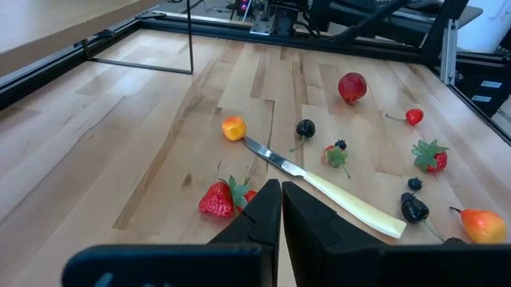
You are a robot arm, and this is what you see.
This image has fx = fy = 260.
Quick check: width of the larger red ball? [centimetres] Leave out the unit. 4.6
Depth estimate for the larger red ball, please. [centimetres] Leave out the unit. 42.8
